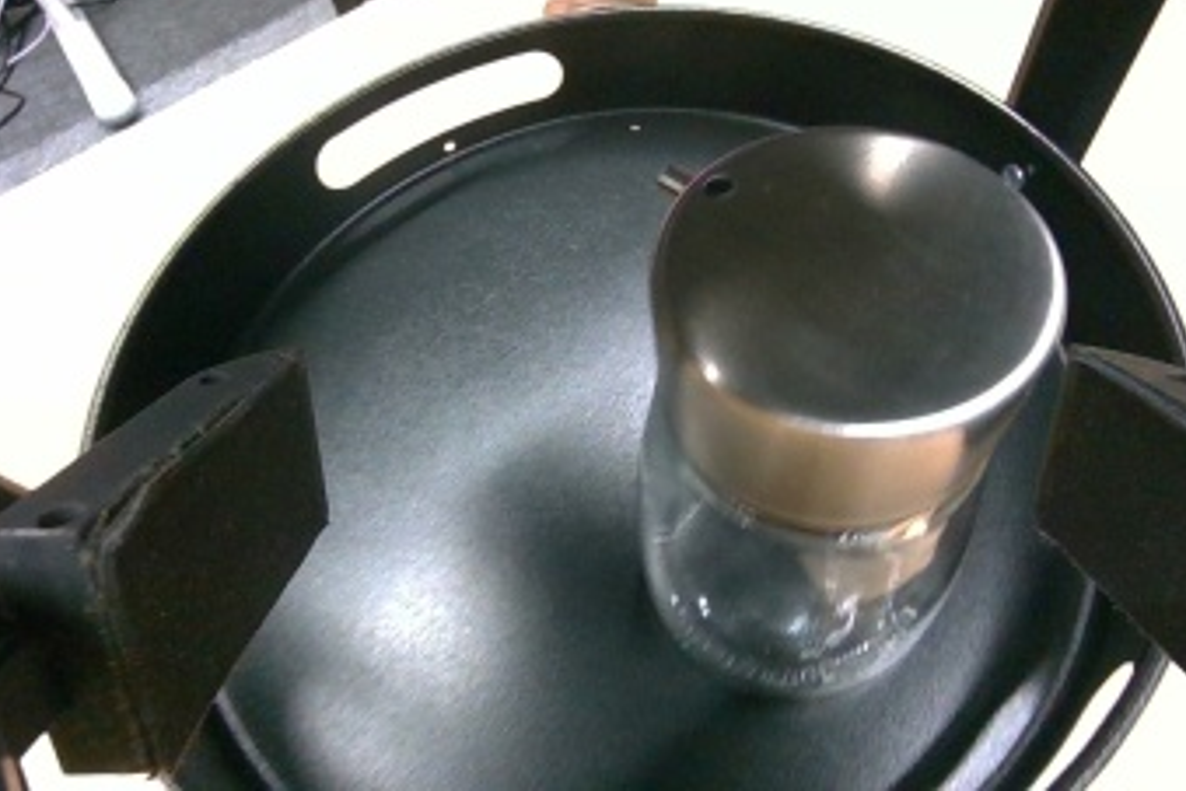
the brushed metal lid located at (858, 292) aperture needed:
4.8 cm
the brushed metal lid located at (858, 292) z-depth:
9.5 cm
